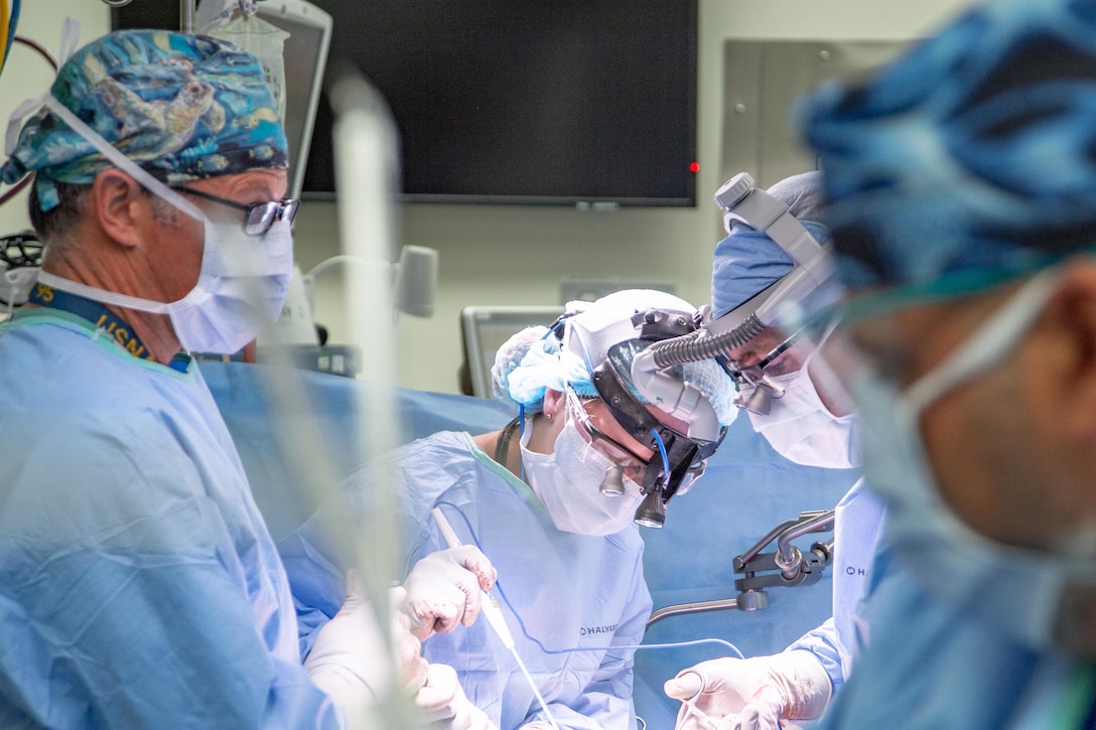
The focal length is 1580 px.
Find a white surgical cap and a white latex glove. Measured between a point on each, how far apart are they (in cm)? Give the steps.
White surgical cap: at (592, 348), depth ≈ 172.0 cm
White latex glove: at (751, 691), depth ≈ 174.8 cm
Gap in the image plane ≈ 41.8 cm
Depth gap = 174.8 - 172.0 = 2.8 cm
Total distance = sqrt(gap in the image plane^2 + depth gap^2) = sqrt(41.8^2 + 2.8^2) = 41.9 cm
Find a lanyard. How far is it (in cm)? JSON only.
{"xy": [98, 320], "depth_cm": 139.5}
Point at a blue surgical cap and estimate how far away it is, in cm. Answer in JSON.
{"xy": [760, 250], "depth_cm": 147.1}
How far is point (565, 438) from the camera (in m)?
1.76
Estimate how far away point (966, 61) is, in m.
0.87
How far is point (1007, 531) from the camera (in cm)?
87.1
